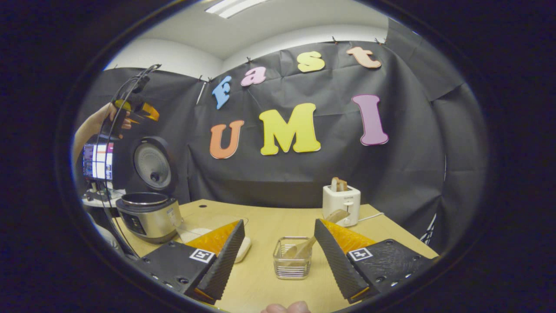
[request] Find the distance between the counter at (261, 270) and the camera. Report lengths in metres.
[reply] 0.261
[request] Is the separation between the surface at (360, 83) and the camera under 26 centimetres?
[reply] No
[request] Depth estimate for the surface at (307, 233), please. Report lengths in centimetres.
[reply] 46.3
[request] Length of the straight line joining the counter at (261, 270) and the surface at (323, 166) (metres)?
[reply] 0.584
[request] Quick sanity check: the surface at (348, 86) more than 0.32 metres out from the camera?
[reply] Yes
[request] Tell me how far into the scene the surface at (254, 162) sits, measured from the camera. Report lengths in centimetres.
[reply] 85.5
